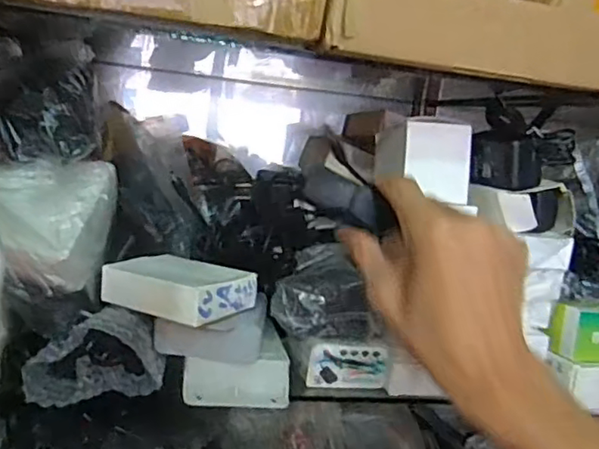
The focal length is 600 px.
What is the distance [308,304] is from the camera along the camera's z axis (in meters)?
0.52

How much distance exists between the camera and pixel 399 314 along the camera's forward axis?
36.6cm

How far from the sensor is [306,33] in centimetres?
41.6

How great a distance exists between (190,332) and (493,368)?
0.725 feet

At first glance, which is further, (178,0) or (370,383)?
(370,383)

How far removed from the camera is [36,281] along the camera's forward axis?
16.86 inches

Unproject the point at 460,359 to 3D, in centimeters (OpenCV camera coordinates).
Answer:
(9.1, 7.6, 34.3)

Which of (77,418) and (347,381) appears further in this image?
(77,418)

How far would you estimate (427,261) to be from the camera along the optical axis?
0.35 metres

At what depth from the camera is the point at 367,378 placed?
515 millimetres

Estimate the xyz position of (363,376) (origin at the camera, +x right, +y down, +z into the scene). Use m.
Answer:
(0.054, 0.129, 0.515)

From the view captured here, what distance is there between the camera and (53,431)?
1.913 ft

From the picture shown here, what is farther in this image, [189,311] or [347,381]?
[347,381]

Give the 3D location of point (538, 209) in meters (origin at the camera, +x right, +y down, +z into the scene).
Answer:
(0.205, -0.013, 0.524)

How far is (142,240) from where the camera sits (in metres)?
0.54

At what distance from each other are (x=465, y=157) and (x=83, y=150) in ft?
1.05

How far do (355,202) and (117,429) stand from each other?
370mm

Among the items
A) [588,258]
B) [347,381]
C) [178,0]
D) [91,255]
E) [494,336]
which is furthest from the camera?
[588,258]

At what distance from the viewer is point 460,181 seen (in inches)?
20.93

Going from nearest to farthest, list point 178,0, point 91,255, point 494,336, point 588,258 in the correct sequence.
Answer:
point 494,336, point 178,0, point 91,255, point 588,258

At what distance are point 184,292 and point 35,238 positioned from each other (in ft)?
0.38

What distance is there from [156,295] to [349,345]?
17.1 centimetres

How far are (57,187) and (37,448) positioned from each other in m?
0.28
